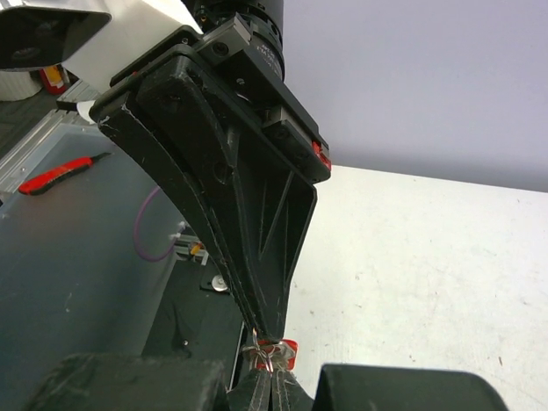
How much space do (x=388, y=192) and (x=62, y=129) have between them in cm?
70.3

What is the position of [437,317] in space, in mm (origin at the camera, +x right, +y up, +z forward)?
(248, -170, 524)

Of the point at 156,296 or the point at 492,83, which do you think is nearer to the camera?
the point at 156,296

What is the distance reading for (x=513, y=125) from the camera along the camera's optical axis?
710 millimetres

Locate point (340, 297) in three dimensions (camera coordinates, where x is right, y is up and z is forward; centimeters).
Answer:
(10.4, -14.4, 54.4)

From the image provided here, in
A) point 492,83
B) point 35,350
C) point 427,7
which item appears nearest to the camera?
point 35,350

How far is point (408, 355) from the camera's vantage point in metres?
0.486

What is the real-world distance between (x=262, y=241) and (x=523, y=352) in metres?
0.535

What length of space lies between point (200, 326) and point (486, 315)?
43.3 cm

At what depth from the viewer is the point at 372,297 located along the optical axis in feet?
1.785

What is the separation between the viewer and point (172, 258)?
58.5 centimetres

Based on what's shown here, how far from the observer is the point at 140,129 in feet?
0.437

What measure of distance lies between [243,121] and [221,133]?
0.011m

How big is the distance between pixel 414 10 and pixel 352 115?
224mm

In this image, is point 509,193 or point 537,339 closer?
point 537,339

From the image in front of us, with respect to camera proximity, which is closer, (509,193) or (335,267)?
(335,267)

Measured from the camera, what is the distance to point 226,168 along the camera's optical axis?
13.6 cm

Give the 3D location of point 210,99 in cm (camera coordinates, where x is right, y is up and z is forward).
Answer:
(-2.4, 3.9, 12.8)

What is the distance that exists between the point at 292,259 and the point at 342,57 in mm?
587

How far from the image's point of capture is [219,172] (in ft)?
0.452

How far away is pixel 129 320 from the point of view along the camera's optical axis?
508mm

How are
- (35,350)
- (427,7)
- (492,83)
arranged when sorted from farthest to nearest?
1. (492,83)
2. (427,7)
3. (35,350)

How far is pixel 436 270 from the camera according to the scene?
1.906ft
